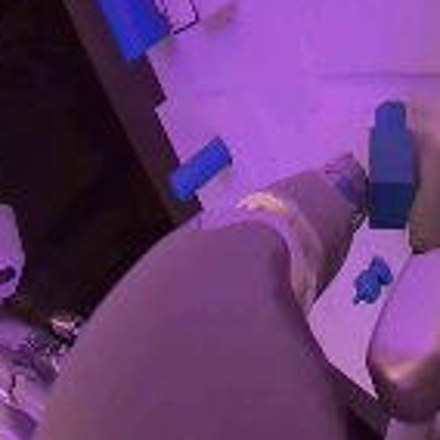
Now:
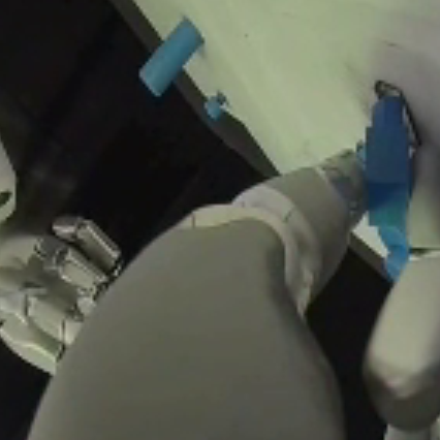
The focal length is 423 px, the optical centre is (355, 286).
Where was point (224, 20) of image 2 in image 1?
[255, 144]
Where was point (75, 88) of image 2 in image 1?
[78, 221]
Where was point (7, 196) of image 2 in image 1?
[12, 274]
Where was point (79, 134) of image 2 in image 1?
[75, 267]
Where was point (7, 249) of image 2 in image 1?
[0, 330]
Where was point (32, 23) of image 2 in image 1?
[47, 146]
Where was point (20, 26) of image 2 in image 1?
[35, 145]
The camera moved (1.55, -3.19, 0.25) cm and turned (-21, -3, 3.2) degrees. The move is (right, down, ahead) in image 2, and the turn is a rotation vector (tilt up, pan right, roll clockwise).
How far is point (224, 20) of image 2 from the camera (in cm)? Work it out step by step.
Match in image 1: (255, 144)
Lens distortion: too large to triangulate
Estimated depth ≈ 18.8 cm
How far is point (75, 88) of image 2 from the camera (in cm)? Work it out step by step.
Match in image 1: (78, 221)
Lens distortion: too large to triangulate
Estimated depth ≈ 74.1 cm
